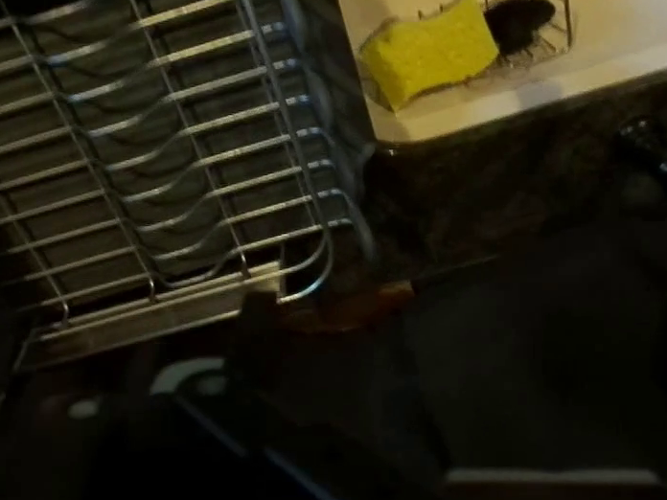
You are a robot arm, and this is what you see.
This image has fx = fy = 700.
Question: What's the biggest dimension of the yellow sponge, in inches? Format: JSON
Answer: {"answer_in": 4.7}

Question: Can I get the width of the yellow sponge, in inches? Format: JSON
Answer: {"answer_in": 2.6}

